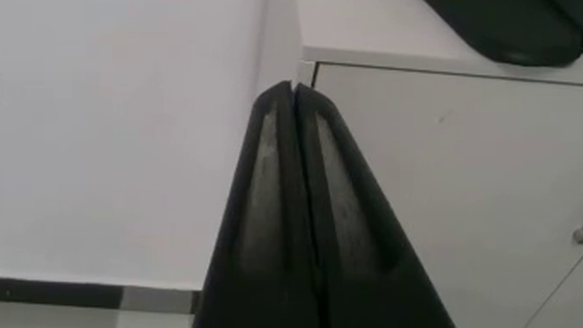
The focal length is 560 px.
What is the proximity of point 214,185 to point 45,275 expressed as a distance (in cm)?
25.1

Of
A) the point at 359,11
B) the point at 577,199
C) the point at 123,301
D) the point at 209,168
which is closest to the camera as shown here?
the point at 359,11

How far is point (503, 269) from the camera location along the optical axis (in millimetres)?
335

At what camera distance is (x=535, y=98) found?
24.4cm

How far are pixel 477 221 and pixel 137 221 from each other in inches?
15.10

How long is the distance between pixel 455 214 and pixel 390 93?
9.3cm

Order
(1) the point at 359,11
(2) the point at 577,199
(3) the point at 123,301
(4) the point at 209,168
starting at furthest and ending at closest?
(3) the point at 123,301
(4) the point at 209,168
(2) the point at 577,199
(1) the point at 359,11

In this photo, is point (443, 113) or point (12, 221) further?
point (12, 221)

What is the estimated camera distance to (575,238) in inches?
12.44

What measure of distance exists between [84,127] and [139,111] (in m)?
0.06

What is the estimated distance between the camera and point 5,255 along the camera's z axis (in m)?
0.61

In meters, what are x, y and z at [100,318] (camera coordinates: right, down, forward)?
(-0.233, 0.187, 0.672)

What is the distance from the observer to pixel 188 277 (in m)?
0.66

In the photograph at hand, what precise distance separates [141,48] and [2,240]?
301 millimetres

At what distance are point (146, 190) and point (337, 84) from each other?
369 millimetres

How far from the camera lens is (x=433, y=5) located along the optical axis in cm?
24.9

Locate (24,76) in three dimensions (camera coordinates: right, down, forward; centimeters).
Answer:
(-22.5, -7.4, 45.0)

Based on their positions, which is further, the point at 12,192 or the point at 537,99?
the point at 12,192

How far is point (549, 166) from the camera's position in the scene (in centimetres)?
27.6

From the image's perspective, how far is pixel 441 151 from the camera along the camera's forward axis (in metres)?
0.26

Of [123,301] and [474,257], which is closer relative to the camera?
[474,257]

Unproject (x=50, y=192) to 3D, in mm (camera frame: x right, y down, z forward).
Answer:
(-243, 28, 545)

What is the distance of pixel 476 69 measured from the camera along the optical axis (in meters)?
0.23
